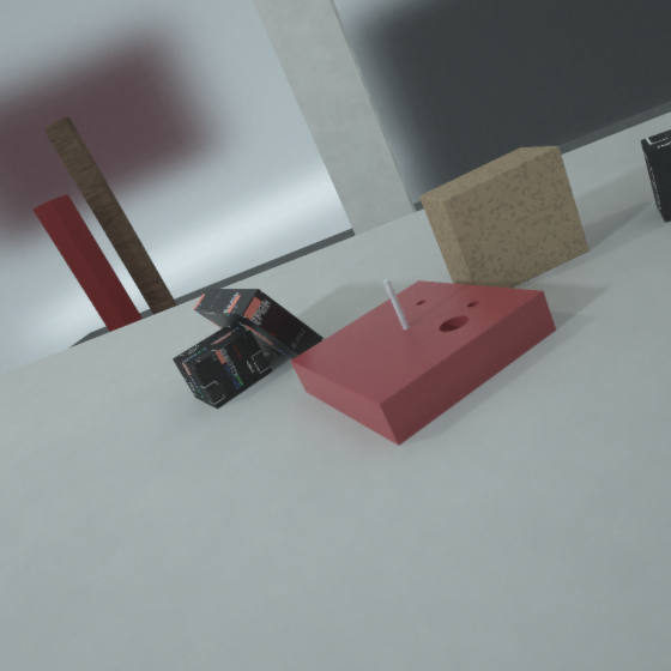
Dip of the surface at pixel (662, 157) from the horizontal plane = 90 deg
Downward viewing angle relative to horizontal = 19 deg
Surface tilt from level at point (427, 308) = 1 deg
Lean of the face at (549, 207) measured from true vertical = 0 deg
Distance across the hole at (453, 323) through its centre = 0.02 m
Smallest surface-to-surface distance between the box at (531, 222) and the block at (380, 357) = 0.02 m
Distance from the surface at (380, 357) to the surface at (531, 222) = 0.18 m
